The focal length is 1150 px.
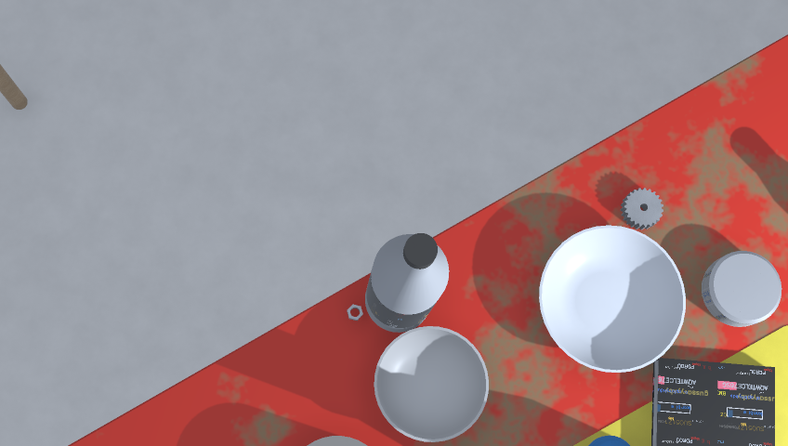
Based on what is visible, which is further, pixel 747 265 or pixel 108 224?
pixel 108 224

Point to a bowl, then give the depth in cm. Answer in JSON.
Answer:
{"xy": [431, 384], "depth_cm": 130.1}

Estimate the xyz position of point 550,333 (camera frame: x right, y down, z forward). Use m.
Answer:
(0.175, 0.123, 1.289)

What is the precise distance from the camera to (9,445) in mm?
1899

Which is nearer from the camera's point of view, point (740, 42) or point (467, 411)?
point (467, 411)

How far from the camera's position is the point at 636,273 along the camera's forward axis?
1.342 meters

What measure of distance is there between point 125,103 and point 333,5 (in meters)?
0.412

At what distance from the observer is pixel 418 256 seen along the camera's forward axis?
1.029 meters

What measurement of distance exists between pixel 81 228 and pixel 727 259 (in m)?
1.133

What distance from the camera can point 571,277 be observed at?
1336 millimetres

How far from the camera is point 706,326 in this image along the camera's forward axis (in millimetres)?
1340

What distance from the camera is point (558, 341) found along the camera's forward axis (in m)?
1.288

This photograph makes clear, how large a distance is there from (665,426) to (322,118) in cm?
96.9

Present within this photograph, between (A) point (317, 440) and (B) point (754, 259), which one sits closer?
(A) point (317, 440)

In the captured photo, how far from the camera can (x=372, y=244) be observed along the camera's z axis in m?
2.011

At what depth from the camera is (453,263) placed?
1.337 meters

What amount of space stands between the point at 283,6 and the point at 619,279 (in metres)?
0.994

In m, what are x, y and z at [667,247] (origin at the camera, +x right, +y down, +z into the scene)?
(0.322, 0.029, 1.358)
